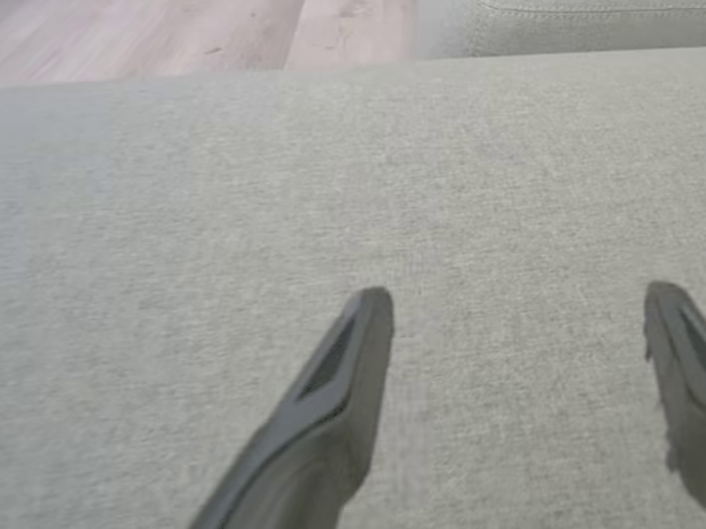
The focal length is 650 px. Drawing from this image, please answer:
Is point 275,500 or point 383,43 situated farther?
point 383,43

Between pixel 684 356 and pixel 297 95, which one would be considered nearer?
pixel 684 356

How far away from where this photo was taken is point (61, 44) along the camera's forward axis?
1472mm

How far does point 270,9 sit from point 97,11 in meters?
0.394

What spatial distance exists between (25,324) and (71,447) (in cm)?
5.9

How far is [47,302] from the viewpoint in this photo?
0.812 ft

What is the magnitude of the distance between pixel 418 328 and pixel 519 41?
0.437m

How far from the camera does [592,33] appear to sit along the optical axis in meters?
0.548

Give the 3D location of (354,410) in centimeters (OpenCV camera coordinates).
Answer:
(0.0, 1.9, 8.5)

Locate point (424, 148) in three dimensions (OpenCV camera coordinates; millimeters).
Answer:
(32, -52, 291)

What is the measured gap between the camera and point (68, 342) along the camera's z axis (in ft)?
0.758

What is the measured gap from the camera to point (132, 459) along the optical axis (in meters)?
0.192

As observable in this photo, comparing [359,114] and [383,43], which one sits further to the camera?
[383,43]

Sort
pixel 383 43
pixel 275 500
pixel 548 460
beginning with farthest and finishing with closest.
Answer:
1. pixel 383 43
2. pixel 548 460
3. pixel 275 500

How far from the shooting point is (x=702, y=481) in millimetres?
73

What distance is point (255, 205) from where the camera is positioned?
274mm

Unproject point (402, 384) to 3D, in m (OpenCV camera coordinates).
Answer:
(0.015, 0.035, 0.193)

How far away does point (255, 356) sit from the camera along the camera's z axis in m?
0.211

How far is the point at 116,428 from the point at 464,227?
0.417 feet

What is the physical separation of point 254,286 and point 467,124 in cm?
13.3

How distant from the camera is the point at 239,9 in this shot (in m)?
1.567

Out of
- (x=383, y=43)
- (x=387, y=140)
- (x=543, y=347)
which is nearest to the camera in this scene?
(x=543, y=347)

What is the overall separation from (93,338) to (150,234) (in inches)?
2.07
